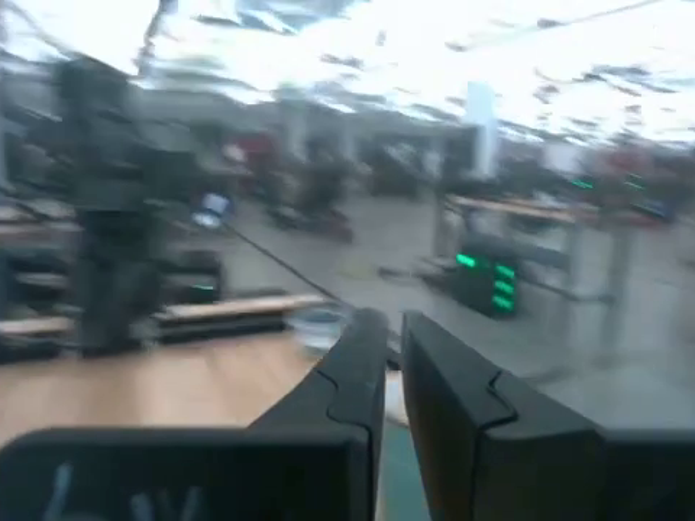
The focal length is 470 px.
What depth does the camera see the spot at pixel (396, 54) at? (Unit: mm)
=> 4068 mm
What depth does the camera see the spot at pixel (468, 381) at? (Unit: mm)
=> 72 mm
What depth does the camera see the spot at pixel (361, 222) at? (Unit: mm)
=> 4291 mm
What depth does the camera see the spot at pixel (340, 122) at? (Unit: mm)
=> 4232 mm
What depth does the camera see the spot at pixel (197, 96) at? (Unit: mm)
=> 4200 mm
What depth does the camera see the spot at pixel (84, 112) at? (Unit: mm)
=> 585 mm
